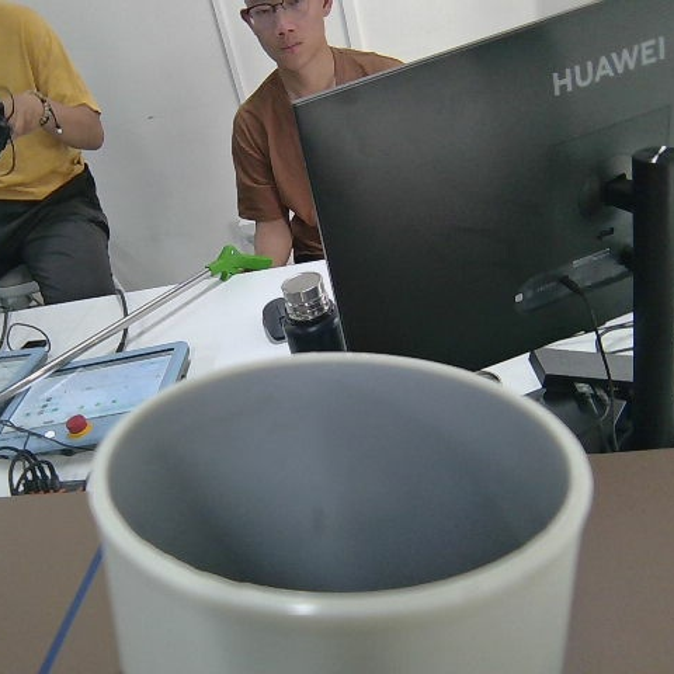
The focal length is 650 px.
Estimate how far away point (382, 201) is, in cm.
55.1
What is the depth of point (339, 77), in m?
1.454
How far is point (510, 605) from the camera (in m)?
0.086
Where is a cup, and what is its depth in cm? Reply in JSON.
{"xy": [309, 513], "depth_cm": 15.3}
